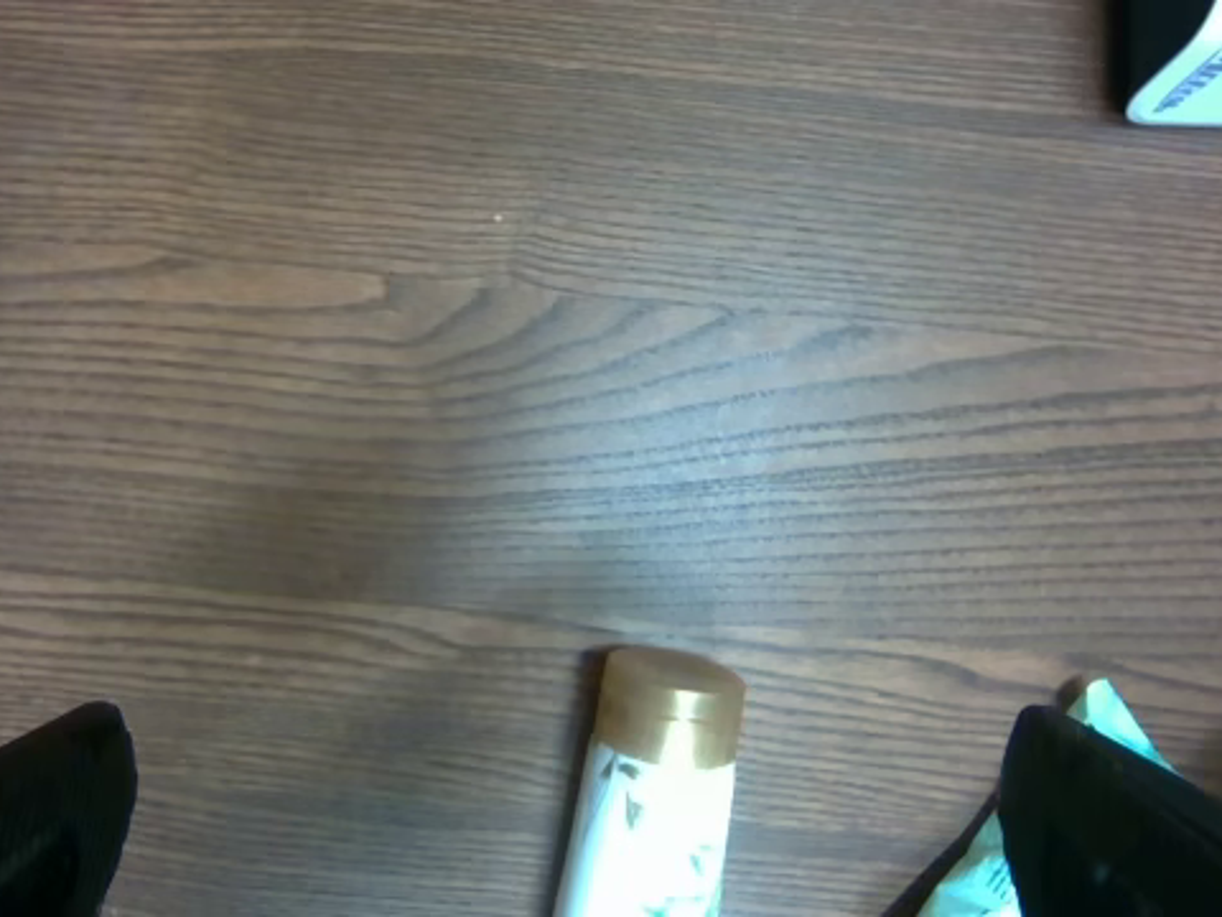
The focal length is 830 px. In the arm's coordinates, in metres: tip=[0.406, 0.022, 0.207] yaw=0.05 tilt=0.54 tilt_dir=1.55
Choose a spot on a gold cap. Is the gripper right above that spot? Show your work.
Gold cap: at (668, 696)
Going straight down, the gripper lands at: (527, 600)
Error right in the picture ≈ 0.045 m
Error up in the picture ≈ -0.026 m
Picture right, in the arm's axes = (cos(yaw), sin(yaw)) = (cos(0.05), sin(0.05)) = (0.999, 0.050)
Picture up, in the arm's axes = (-sin(yaw), cos(yaw)) = (-0.050, 0.999)
Move = error right × picture right + error up × picture up = 0.045 × (0.999, 0.050) + (-0.026) × (-0.050, 0.999) = (0.046, -0.024) m
Goal = tip + move = (0.406, 0.022) + (0.046, -0.024) = (0.452, -0.002) m
Distance to move = √(0.046² + (-0.024)²) = 0.052 m
Lined up (within 0.02 m)? 0.052 ≥ 0.02, so no
